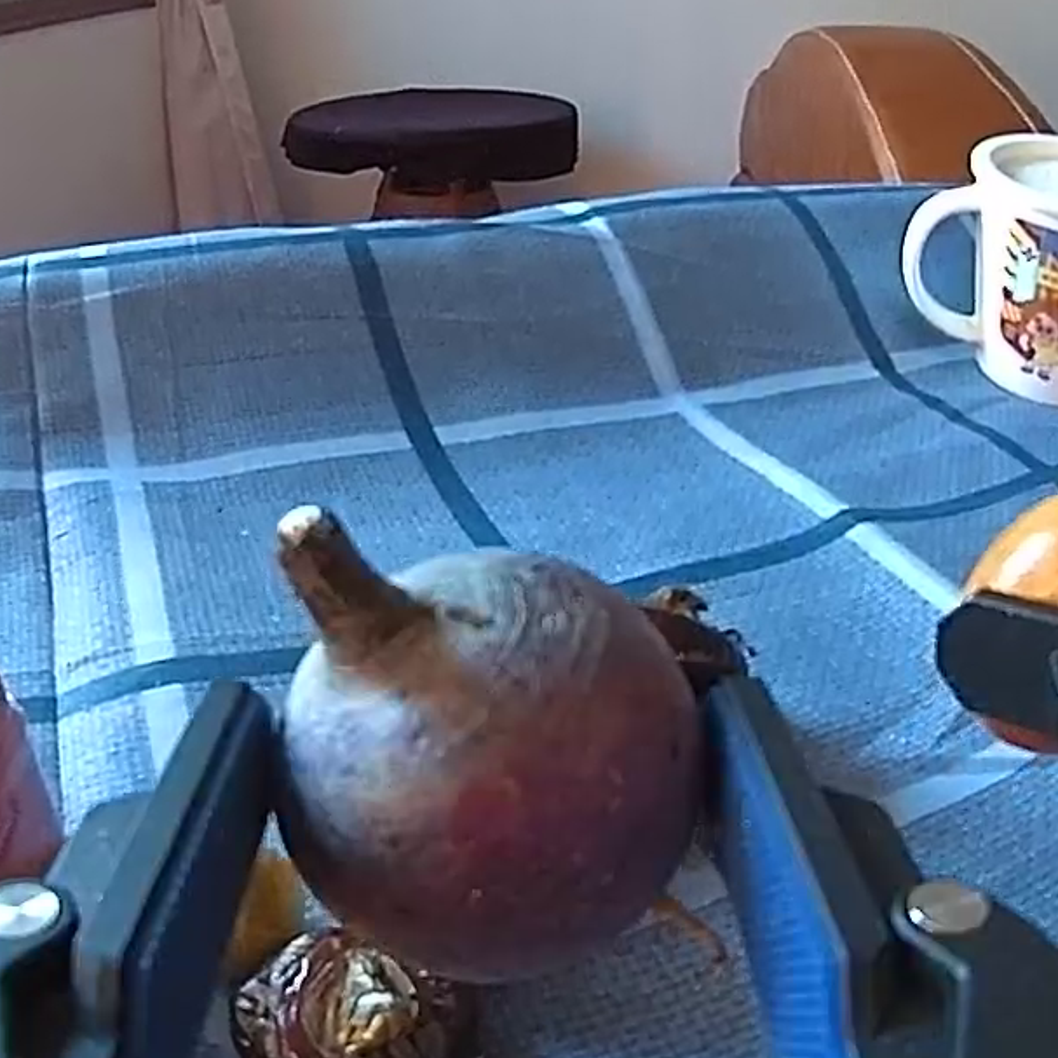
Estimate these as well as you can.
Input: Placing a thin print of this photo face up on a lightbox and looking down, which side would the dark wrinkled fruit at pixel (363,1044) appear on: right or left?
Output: left
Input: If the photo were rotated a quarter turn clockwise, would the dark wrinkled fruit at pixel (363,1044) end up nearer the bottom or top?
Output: top
